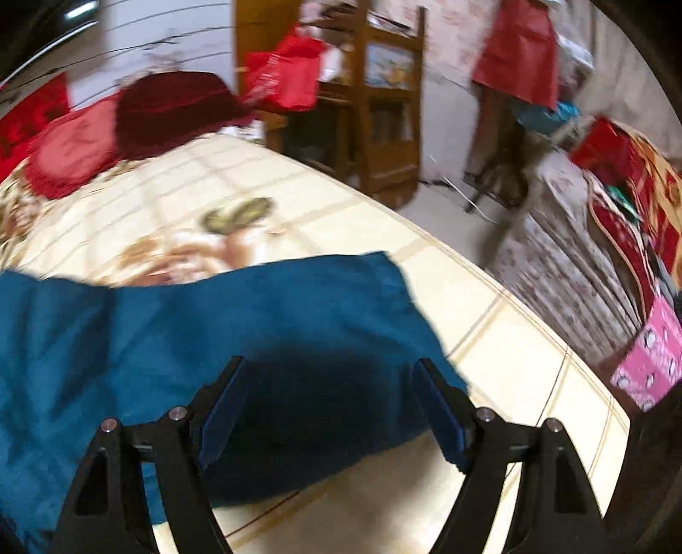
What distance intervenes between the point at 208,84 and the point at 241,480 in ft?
3.52

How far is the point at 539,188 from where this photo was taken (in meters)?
0.48

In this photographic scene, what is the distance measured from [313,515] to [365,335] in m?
0.12

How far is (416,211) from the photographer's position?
1.03 metres

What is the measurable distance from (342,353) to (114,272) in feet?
0.83

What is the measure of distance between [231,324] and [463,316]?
17.9cm

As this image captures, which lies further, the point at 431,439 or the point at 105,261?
the point at 105,261

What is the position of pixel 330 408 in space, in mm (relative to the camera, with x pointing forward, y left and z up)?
(129, 0, -63)

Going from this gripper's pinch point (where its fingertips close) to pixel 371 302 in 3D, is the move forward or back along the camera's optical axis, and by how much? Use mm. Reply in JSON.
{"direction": "forward", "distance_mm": 48}

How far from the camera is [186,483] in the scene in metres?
0.04

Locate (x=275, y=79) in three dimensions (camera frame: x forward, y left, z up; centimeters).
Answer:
(63.0, 17.4, 69.2)

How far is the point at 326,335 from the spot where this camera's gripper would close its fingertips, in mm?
29

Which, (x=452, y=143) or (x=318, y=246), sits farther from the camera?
(x=452, y=143)

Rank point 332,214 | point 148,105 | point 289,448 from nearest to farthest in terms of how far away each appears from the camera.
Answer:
point 289,448 → point 332,214 → point 148,105

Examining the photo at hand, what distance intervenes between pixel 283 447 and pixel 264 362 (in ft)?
0.17

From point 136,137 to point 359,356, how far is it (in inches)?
33.19

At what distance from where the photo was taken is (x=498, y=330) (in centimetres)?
18.7

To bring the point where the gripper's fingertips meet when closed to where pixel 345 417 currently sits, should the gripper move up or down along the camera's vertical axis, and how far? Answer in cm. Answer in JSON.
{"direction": "down", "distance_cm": 3.1}

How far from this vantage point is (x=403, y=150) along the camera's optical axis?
0.88m

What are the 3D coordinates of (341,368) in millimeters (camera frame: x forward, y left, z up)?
(143, -7, -44)

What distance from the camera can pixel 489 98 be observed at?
2.592ft

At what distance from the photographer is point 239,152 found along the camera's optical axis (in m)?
0.40

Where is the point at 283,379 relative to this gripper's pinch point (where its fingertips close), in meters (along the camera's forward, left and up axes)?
(0.008, 0.026, -0.012)

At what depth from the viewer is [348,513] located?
10.9cm

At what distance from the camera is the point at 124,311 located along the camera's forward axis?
0.509 feet

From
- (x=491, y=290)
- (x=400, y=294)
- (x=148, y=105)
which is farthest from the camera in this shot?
(x=148, y=105)

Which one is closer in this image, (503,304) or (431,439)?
(431,439)
